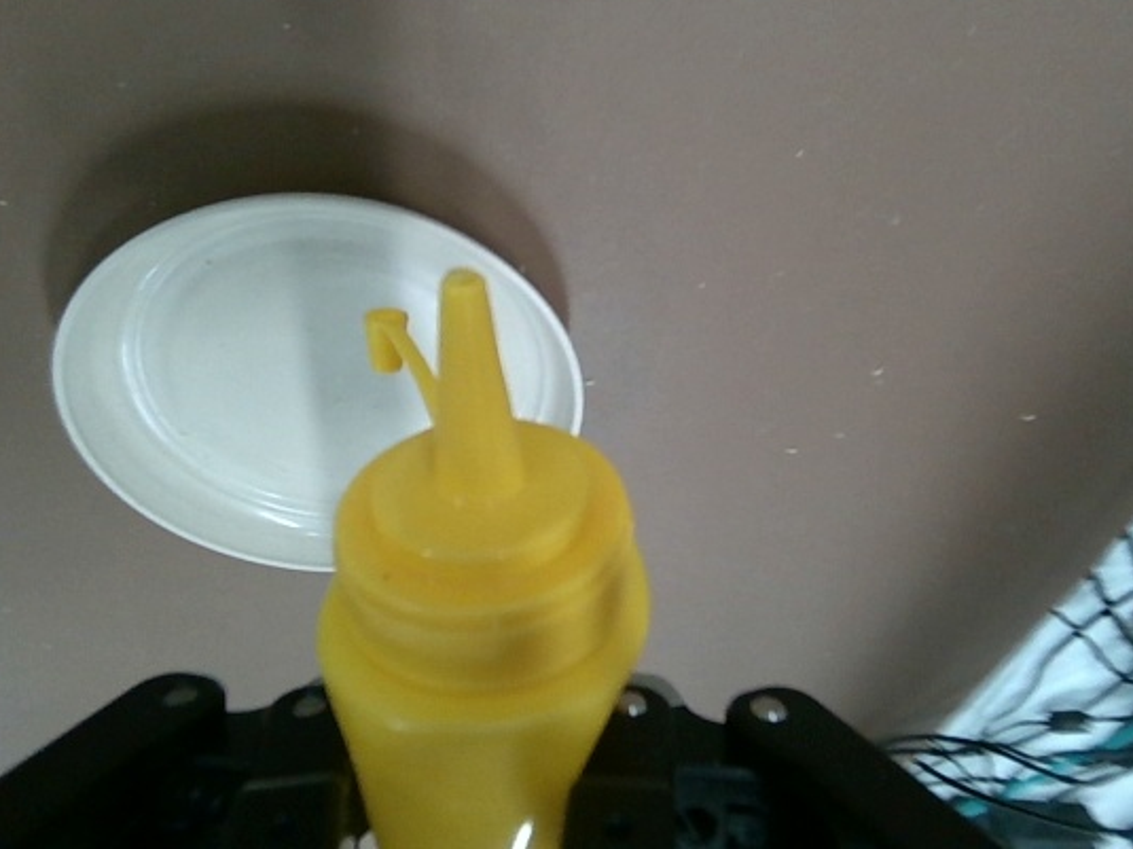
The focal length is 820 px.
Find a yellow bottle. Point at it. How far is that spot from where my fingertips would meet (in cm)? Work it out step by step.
Where the fingertips would meet: pixel (521, 642), depth ≈ 16.4 cm
Yellow bottle: pixel (488, 610), depth ≈ 10.0 cm
Forward = object depth - fingertip depth = 10.0 - 16.4 = -6.4 cm
Right of the fingertips ≈ 0.0 cm
Down from the fingertips ≈ -2.7 cm
Distance = √(forward² + right² + down²) = √((-6.4)² + 0.0² + (-2.7)²) = 6.9 cm
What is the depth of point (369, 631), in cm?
10.4
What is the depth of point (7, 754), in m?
0.494
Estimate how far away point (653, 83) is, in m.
0.281
